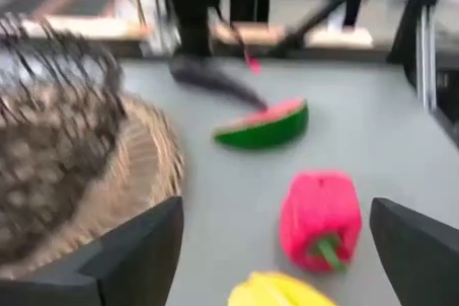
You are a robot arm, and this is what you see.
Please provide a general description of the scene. The scene shows a pale grey surface holding several items that resemble produce, including a pinkish-red pepper with a green stem, a red and green watermelon slice, a long dark purple item and a yellow item at the bottom edge. A dark, wire-like container and a round woven mat are on the left. Two dark gripper fingers are visible in the lower part of the image, which is somewhat blurry.
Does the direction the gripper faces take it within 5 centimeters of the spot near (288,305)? no
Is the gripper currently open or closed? The gripper is open.
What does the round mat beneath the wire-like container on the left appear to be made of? It appears to be made of a woven, natural-looking fibre such as straw or wicker.
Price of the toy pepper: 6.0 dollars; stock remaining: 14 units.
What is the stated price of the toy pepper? 6.0 dollars
